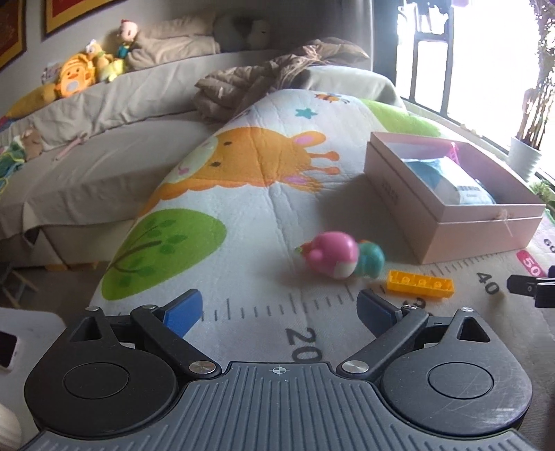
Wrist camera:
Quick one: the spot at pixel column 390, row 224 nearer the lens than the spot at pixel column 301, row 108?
Yes
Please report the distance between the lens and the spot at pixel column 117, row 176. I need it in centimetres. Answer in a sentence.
The camera is separated from the spot at pixel column 117, row 176 by 67.1 cm.
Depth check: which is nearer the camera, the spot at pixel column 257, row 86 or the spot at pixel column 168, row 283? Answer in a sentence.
From the camera's viewpoint, the closer of the spot at pixel column 257, row 86 and the spot at pixel column 168, row 283 is the spot at pixel column 168, row 283.
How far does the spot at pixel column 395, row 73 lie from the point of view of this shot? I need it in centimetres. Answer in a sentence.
Relative to the camera, the spot at pixel column 395, row 73 sits at a depth of 107.7 cm.
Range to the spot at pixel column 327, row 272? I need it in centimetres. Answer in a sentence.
In this image, the depth of the spot at pixel column 327, row 272 is roughly 20.8 cm.
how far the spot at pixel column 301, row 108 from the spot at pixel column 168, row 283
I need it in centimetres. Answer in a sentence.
The distance separating the spot at pixel column 301, row 108 and the spot at pixel column 168, row 283 is roughly 44.8 cm.
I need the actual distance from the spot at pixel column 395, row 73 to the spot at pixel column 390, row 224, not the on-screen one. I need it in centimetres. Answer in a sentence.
The spot at pixel column 395, row 73 and the spot at pixel column 390, row 224 sit about 123.5 cm from each other.
